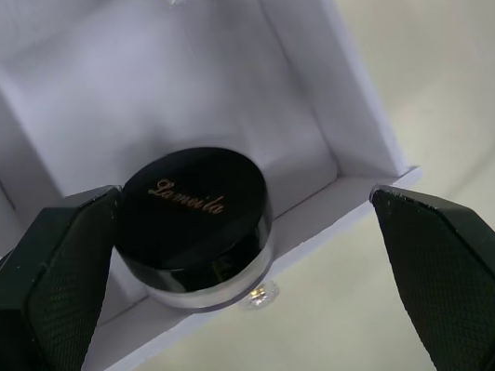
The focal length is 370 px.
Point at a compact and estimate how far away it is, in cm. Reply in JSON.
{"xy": [193, 228], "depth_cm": 10.1}
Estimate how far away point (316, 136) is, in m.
0.174
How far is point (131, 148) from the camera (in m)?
0.159
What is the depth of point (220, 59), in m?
0.169
